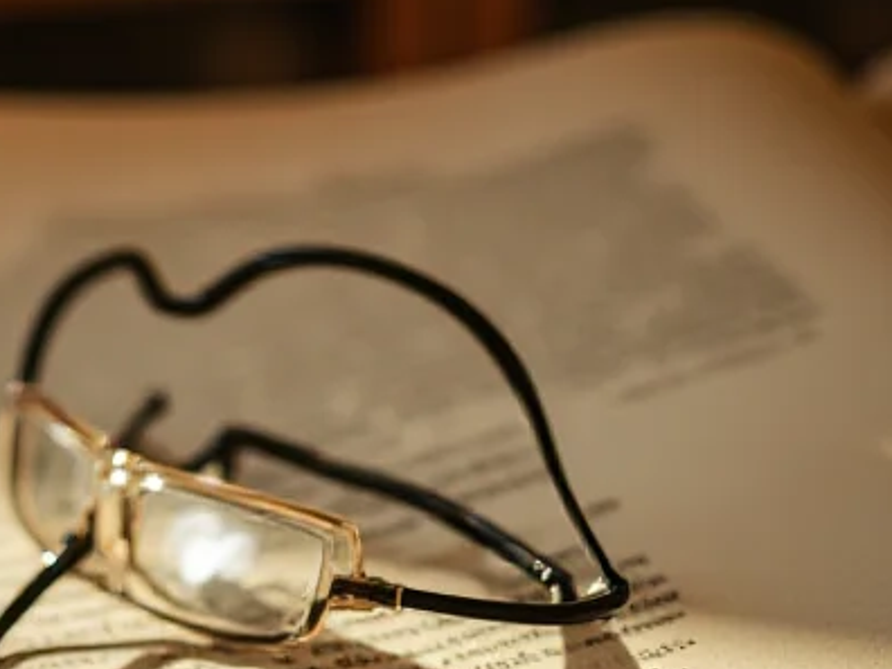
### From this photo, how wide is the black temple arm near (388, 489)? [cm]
0.6

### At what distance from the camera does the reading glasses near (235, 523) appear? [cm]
76.5

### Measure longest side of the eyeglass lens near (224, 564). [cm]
4.6

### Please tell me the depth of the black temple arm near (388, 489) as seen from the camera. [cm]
83.3

